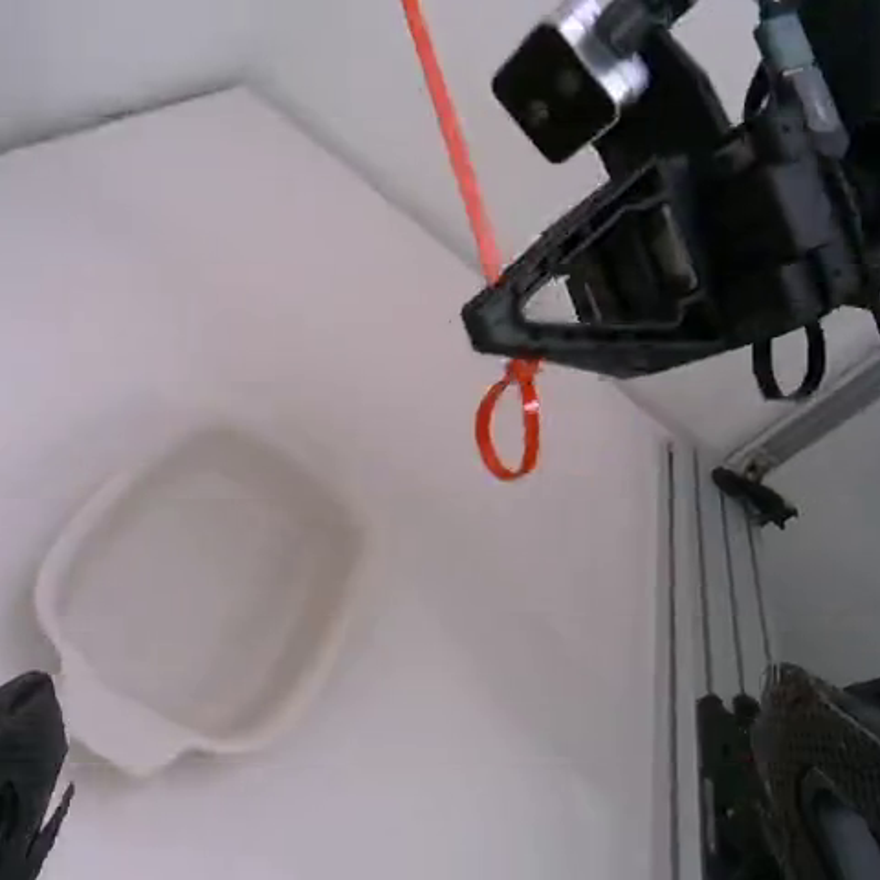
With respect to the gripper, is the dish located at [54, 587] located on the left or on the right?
Left.
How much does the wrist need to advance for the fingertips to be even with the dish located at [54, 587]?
190mm from the fingertips.
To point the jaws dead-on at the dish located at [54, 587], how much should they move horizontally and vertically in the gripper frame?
You'd move 160mm left and 125mm down.
